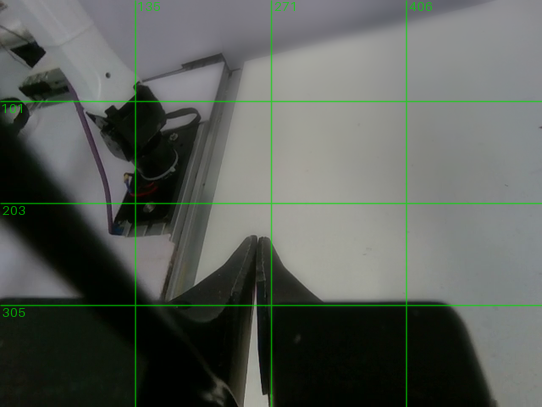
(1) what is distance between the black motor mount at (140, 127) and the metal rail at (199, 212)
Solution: The black motor mount at (140, 127) and the metal rail at (199, 212) are 138 mm apart.
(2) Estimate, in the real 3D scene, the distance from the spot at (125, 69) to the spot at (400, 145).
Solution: The spot at (125, 69) and the spot at (400, 145) sit about 358 mm from each other.
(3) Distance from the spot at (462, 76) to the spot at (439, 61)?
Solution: The spot at (439, 61) and the spot at (462, 76) sit about 52 mm from each other.
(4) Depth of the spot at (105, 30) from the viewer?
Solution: The scene depth at the spot at (105, 30) is 671 mm.
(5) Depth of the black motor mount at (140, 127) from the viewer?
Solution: The black motor mount at (140, 127) lies at roughly 431 mm from the camera.
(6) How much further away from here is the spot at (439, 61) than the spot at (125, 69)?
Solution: Measured from the camera, the spot at (439, 61) sits behind the spot at (125, 69) by 99 mm.
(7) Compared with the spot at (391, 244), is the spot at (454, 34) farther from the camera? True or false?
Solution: True
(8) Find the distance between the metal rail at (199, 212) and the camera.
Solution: The depth of the metal rail at (199, 212) is 475 mm.
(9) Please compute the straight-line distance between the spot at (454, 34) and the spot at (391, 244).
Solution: The distance separating the spot at (454, 34) and the spot at (391, 244) is roughly 403 mm.
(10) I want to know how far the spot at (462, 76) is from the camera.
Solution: The estimated depth of the spot at (462, 76) from the camera is 468 mm.
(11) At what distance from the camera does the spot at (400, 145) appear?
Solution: The range from the camera to the spot at (400, 145) is 427 mm.
